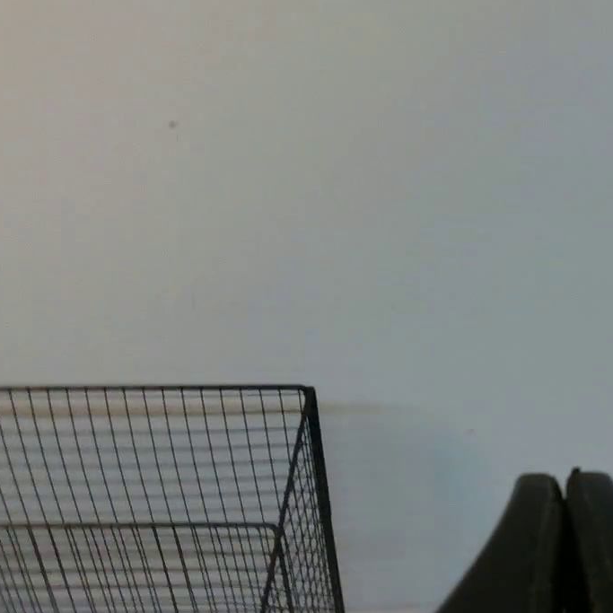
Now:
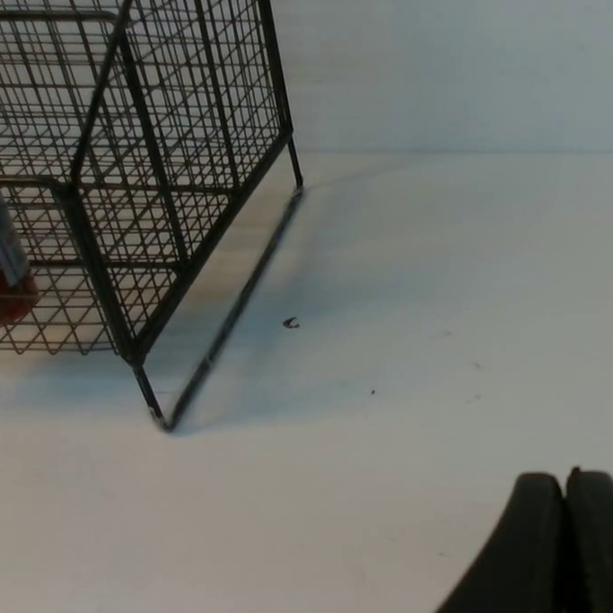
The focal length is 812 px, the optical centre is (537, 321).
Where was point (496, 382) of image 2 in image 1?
out of view
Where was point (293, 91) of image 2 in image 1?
[342, 538]
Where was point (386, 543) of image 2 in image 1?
out of view
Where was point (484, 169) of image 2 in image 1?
out of view
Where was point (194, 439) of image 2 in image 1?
out of view
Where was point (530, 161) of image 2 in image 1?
hidden
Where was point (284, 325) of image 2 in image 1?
out of view
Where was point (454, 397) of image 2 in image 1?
out of view
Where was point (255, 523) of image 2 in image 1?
out of view
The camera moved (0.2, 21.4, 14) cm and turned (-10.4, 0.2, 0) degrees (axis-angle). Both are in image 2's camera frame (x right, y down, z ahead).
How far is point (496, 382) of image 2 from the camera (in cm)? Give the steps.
In image 1: out of view, so can't triangulate
Depth ≈ 38.1 cm
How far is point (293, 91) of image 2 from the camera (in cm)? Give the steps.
In image 1: (342, 538)
Lens distortion: small
Without the rotation = (342, 538) rotated by (10.4, -0.2, 0) degrees = (345, 386)
Parallax in y = 386 − 91 = 295 px
Pixels from centre = 386 − 321 = 65 px
Depth = (focal length × move down − pixels from centre × move ahead) ÷ parallax = (812 × 21.4 − 65 × 14) ÷ 295 = (17376.8 − 910) ÷ 295 = 16466.8 ÷ 295 = 55.8 cm
